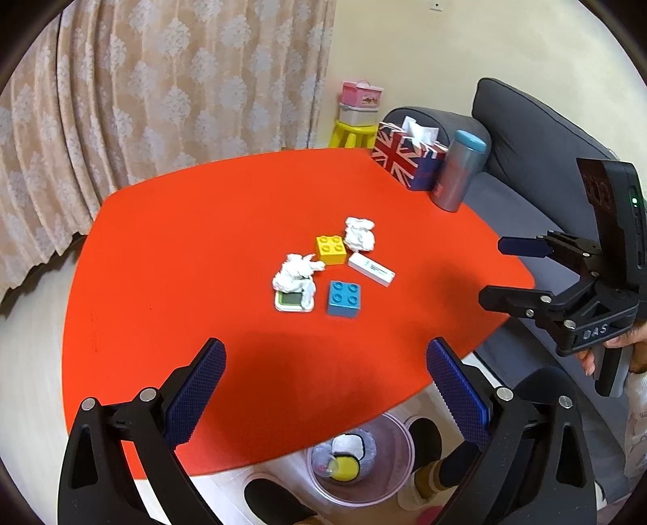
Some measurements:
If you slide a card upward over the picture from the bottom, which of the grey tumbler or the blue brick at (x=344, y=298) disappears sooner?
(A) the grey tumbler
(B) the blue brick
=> B
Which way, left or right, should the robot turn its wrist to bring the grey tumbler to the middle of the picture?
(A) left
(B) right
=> B
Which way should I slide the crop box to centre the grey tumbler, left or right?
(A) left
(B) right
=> B
